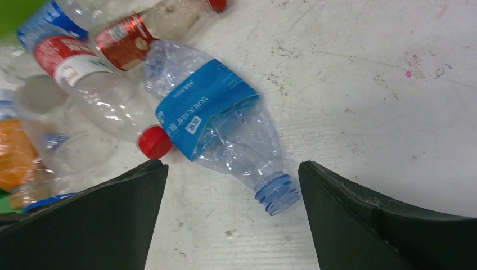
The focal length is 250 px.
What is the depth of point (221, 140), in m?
0.215
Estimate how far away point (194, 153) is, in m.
0.215
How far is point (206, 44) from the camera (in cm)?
27.4
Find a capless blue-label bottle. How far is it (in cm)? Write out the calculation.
Pixel: (216, 121)
Edge pixels: (192, 161), (253, 88)
Span in the image = √((253 - 192)² + (161 - 88)²) = 95 px
Physical span ≈ 8.7 cm
Depth = focal length × physical span / span in the image = 250 × 8.7 / 95 = 22.9 cm
